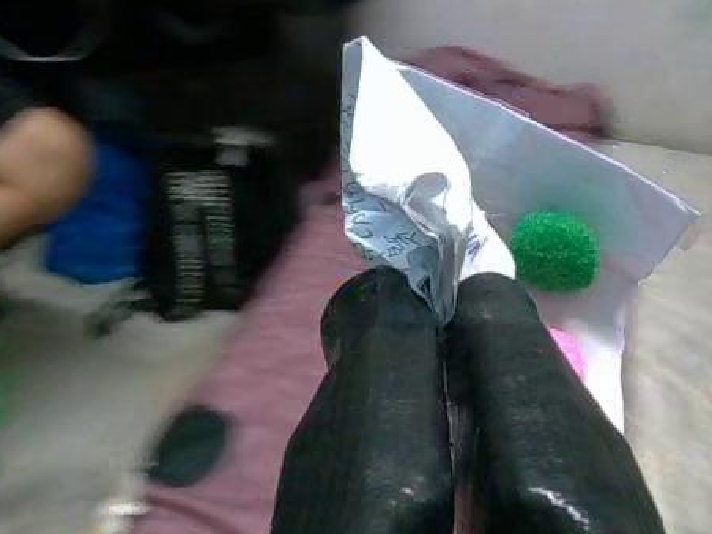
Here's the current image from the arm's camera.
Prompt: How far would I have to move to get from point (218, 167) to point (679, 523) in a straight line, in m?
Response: 0.875

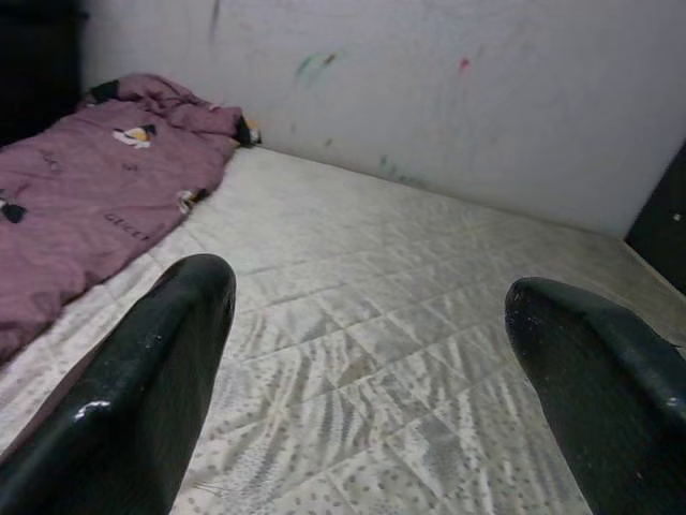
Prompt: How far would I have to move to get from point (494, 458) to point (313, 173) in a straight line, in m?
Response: 0.901

